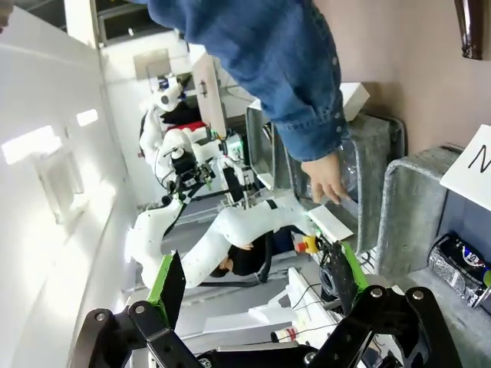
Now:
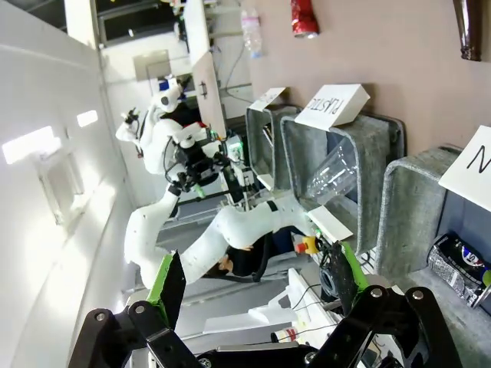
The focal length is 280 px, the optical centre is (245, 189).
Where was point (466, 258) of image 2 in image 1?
[467, 258]
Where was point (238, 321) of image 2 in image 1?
[239, 321]
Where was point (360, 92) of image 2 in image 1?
[360, 91]
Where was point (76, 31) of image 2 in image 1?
[76, 30]
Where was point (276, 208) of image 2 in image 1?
[276, 207]
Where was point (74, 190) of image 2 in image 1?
[74, 189]
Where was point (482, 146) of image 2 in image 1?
[484, 146]
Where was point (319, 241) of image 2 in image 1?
[319, 241]
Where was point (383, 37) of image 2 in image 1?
[383, 36]
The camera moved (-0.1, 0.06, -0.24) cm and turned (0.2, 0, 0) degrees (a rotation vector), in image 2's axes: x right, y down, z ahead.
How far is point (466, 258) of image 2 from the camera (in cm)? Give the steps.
Match in image 1: (467, 258)
Lens distortion: too large to triangulate
Estimated depth ≈ 27.4 cm
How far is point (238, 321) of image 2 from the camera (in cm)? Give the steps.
Match in image 1: (239, 321)
Lens distortion: too large to triangulate
Estimated depth ≈ 117.7 cm
